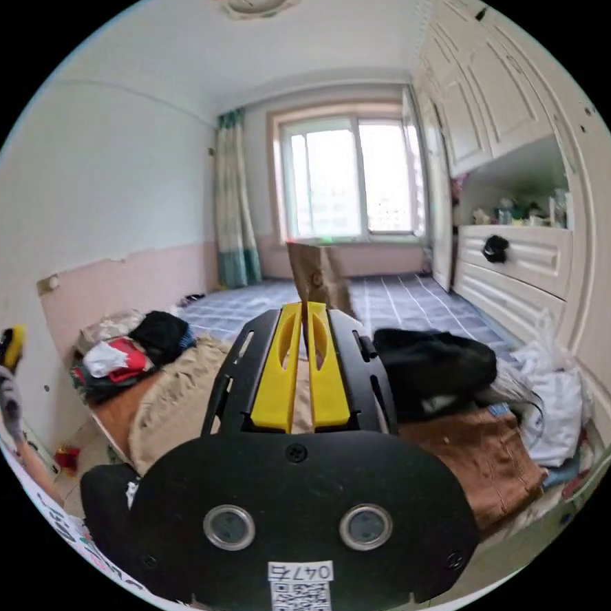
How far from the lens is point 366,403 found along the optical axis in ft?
0.205

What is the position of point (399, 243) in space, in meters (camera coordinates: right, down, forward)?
(1.223, -0.818, 2.275)

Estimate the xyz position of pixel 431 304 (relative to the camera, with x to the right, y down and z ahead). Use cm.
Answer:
(112.9, -1.2, 151.0)

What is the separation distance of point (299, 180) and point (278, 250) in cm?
115.2

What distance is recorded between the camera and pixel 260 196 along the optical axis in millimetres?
2529

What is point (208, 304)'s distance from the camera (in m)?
2.043

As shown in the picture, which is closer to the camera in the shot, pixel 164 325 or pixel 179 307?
pixel 164 325

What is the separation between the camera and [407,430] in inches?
16.43

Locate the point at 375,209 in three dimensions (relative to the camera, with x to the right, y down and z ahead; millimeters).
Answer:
(996, -1382, 2476)

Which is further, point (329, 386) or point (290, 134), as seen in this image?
point (290, 134)

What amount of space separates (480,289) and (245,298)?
2.261 metres

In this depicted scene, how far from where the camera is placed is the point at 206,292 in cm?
253.7

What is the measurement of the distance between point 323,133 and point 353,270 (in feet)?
7.132

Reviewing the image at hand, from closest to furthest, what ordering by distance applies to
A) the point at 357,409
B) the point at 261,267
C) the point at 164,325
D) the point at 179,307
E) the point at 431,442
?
the point at 357,409 → the point at 431,442 → the point at 164,325 → the point at 179,307 → the point at 261,267

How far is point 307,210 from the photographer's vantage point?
9.009ft

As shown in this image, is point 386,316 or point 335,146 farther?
point 335,146

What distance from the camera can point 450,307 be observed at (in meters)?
1.369

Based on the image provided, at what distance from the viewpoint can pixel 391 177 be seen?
223.5cm

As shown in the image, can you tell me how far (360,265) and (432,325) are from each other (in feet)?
4.868

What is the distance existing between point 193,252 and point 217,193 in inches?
39.19

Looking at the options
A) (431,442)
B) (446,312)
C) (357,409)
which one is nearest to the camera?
(357,409)

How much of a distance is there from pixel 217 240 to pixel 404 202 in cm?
279.9

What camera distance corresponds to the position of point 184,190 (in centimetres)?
195.0
